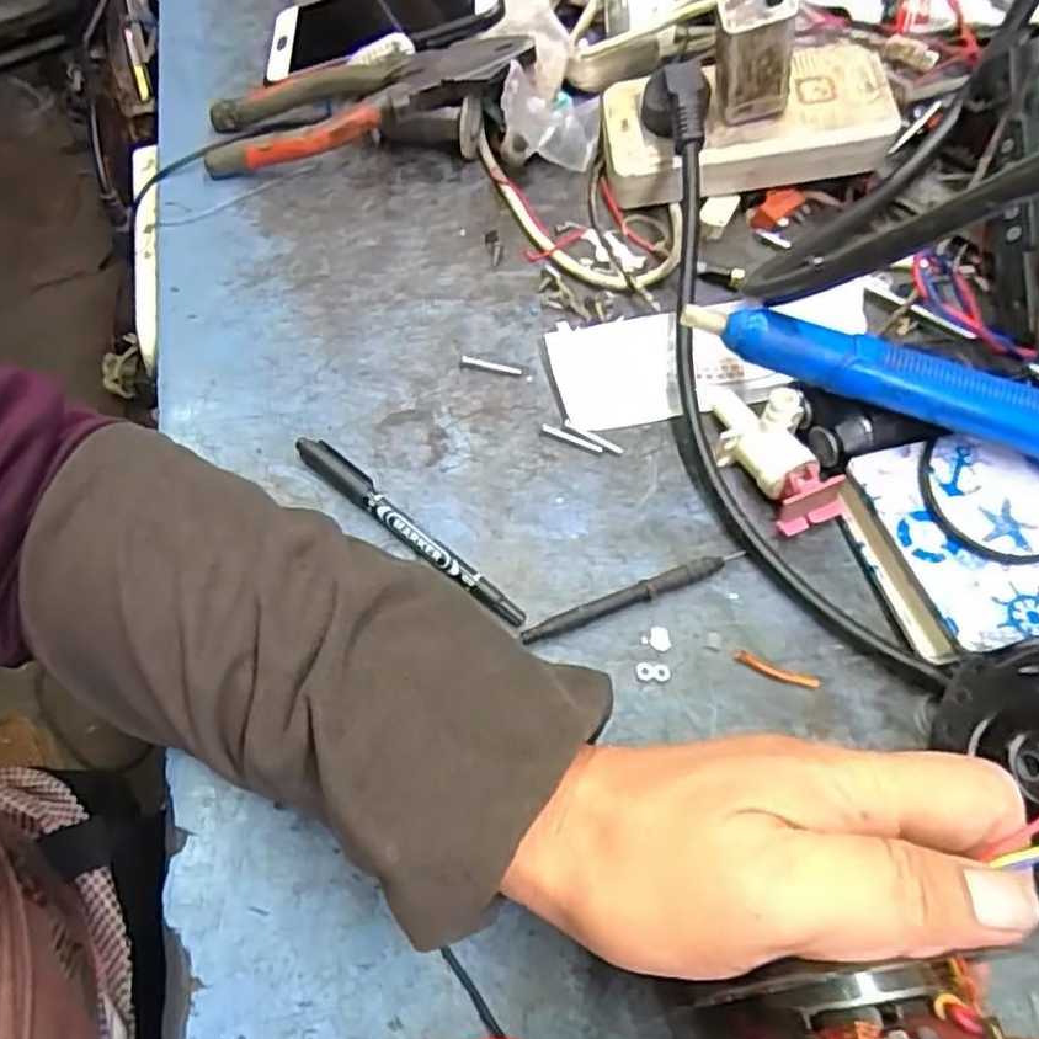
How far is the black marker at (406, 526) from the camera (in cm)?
37.1
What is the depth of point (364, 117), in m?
0.45
